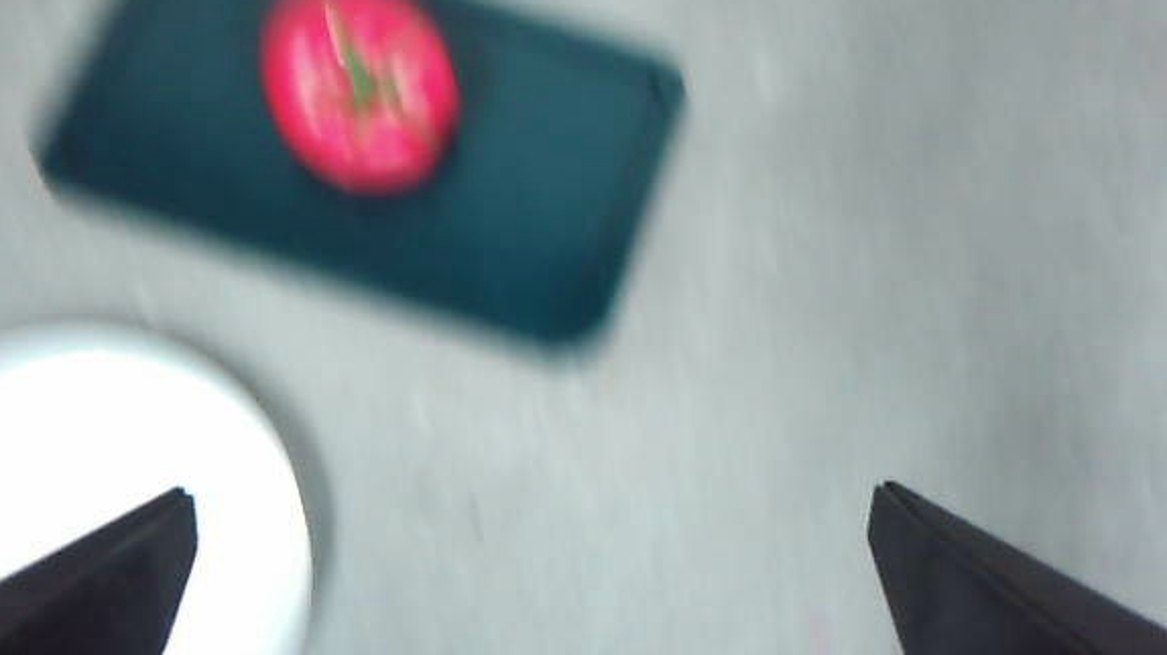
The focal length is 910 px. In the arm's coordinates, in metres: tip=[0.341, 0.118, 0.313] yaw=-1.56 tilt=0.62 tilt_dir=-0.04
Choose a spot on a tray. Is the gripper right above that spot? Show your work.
Tray: at (537, 198)
Where the gripper would land: (505, 521)
Gap right in the picture ~ 0.013 m
Gap up in the picture ~ 0.147 m
Picture right, in the arm's axes = (cos(yaw), sin(yaw)) = (cos(-1.56), sin(-1.56)) = (0.011, -1.000)
Picture up, in the arm's axes = (-sin(yaw), cos(yaw)) = (1.000, 0.011)
Move = gap right * picture right + gap up * picture up = 0.013 * (0.011, -1.000) + 0.147 * (1.000, 0.011) = (0.147, -0.011) m
Goal = tip + move = (0.341, 0.118) + (0.147, -0.011) = (0.488, 0.107) m
Distance to move = sqrt(0.147**2 + (-0.011)**2) = 0.147 m
Lined up (within 0.02 m)? 0.147 >= 0.02, so no
